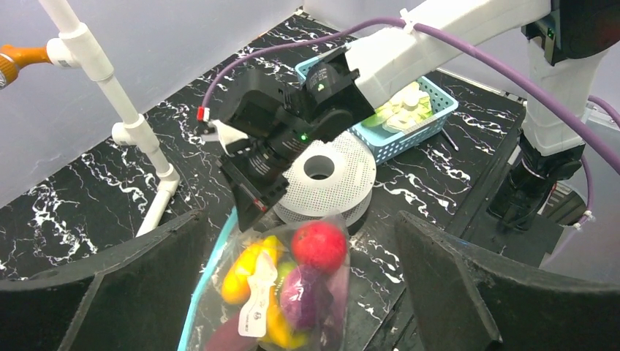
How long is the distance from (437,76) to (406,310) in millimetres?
578

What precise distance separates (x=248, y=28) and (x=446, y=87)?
1.845 feet

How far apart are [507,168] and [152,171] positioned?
72.1 cm

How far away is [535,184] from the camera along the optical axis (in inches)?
20.71

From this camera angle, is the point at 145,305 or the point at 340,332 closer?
the point at 145,305

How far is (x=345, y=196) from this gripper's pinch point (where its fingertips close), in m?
0.382

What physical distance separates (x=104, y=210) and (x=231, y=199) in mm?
253

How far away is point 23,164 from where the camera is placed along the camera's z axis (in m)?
0.625

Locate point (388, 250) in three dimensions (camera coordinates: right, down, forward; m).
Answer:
(0.143, 0.122, 0.536)

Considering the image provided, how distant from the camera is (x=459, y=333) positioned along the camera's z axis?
3.45 inches

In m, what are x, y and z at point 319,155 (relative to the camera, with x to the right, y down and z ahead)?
(0.027, -0.042, 0.579)

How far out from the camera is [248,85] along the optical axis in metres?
0.333

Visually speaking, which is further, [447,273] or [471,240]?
[471,240]

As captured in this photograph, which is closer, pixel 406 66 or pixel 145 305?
pixel 145 305

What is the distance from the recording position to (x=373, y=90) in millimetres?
329

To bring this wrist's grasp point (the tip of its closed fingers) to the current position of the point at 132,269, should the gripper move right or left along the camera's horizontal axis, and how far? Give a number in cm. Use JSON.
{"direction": "left", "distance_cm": 4.4}

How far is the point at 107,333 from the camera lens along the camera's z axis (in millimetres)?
74

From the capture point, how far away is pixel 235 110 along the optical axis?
1.112 ft

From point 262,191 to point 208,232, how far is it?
0.204 m

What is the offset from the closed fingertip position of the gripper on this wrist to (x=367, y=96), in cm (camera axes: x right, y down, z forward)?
(6.9, -10.4, 18.5)

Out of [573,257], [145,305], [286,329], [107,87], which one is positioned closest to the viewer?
[145,305]

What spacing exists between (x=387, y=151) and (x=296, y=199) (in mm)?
210

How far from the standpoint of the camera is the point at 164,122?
747 mm

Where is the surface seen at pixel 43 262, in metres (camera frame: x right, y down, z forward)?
(-0.467, 0.151, 0.558)

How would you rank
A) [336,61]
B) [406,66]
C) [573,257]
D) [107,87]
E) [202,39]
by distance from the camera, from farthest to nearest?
[202,39], [573,257], [107,87], [336,61], [406,66]

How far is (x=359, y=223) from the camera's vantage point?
1.861 feet

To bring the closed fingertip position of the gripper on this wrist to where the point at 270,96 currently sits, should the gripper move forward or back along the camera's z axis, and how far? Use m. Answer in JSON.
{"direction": "forward", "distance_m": 0.192}
